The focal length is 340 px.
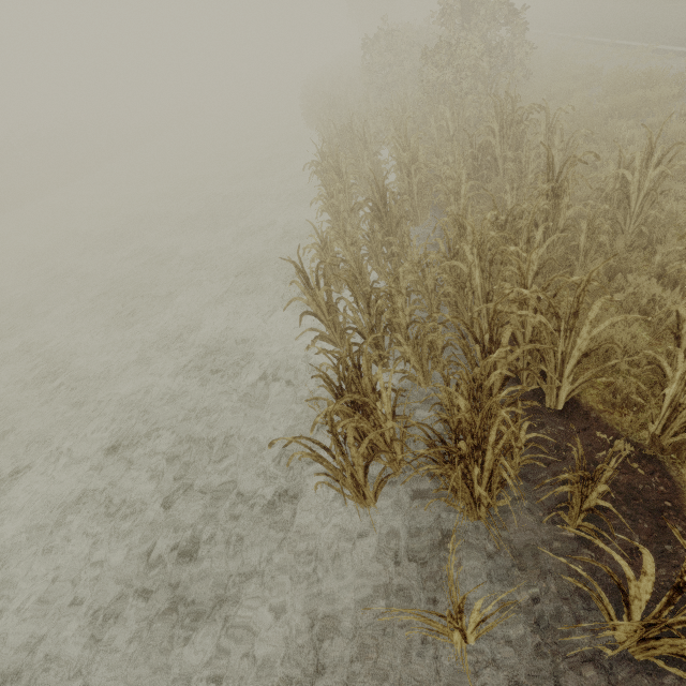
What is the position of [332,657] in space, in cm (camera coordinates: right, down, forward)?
(-9, 277, 302)

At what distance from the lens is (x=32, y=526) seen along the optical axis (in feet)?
16.4

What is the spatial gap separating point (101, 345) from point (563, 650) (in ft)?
32.3

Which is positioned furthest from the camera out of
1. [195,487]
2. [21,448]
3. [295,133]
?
[295,133]

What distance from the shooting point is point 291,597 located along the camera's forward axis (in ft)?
11.3

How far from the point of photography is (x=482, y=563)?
3176 mm

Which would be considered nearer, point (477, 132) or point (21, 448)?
point (21, 448)

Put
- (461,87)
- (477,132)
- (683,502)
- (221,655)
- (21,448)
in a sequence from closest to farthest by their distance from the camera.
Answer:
(683,502) < (221,655) < (21,448) < (477,132) < (461,87)

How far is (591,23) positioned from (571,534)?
26.9 meters

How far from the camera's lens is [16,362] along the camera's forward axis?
905 cm

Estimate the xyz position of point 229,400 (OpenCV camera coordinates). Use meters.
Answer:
(-1.90, 0.96, 5.76)

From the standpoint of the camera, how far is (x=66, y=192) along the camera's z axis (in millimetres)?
33594

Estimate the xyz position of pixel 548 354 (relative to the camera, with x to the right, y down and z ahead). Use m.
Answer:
(2.05, 0.11, 3.42)

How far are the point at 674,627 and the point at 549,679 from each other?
1.22 meters

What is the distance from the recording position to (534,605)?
2857 millimetres

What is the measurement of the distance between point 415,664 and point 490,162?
8.32 metres

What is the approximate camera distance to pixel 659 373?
351 cm

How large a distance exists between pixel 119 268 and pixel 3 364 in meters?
4.61

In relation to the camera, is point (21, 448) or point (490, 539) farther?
point (21, 448)

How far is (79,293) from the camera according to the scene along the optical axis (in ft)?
37.9

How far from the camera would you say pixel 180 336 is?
771 cm

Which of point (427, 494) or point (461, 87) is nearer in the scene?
point (427, 494)
